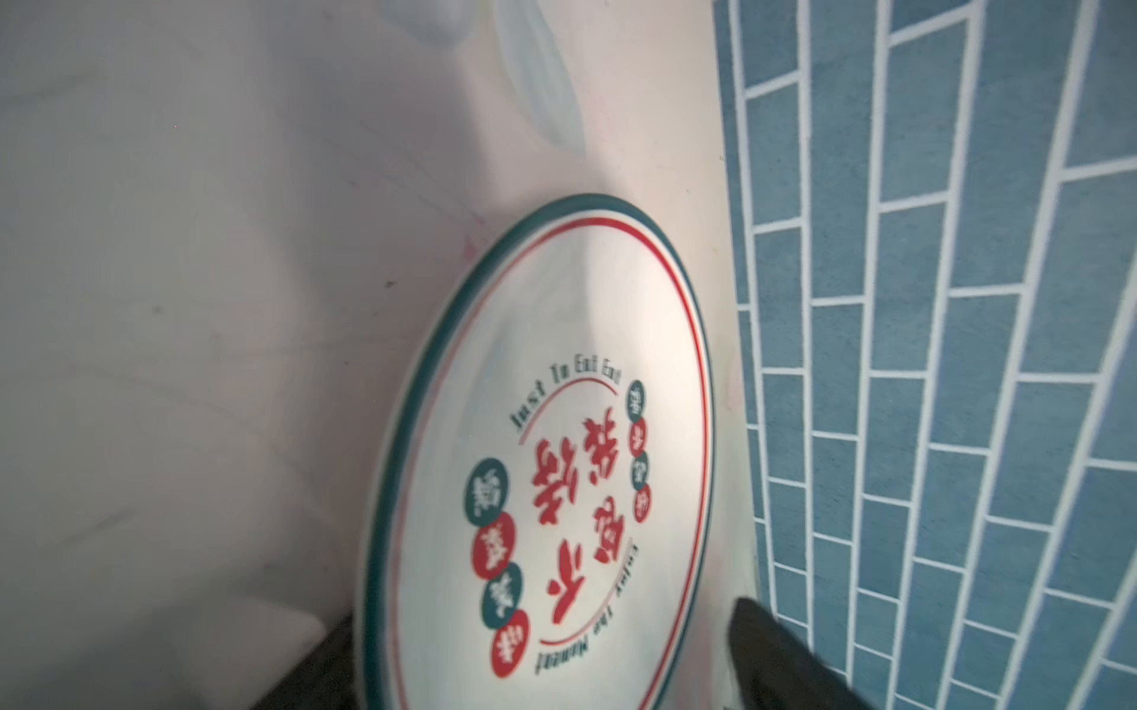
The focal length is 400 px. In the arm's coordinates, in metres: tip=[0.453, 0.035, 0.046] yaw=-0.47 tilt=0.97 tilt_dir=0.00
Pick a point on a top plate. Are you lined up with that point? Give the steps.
Top plate: at (542, 509)
Where the gripper would land if it went straight down: (467, 578)
Gap right in the image ~ 0.036 m
Gap up in the image ~ 0.007 m
Image right, in the arm's axes = (cos(yaw), sin(yaw)) = (cos(-0.47), sin(-0.47)) = (0.892, -0.453)
Image up, in the arm's axes = (-sin(yaw), cos(yaw)) = (0.453, 0.892)
Move = gap right * image right + gap up * image up = 0.036 * (0.892, -0.453) + 0.007 * (0.453, 0.892) = (0.035, -0.010) m
Goal = tip + move = (0.453, 0.035) + (0.035, -0.010) = (0.488, 0.025) m
Distance to move = sqrt(0.035**2 + (-0.010)**2) = 0.036 m
Lined up (within 0.02 m)? 0.036 >= 0.02, so no
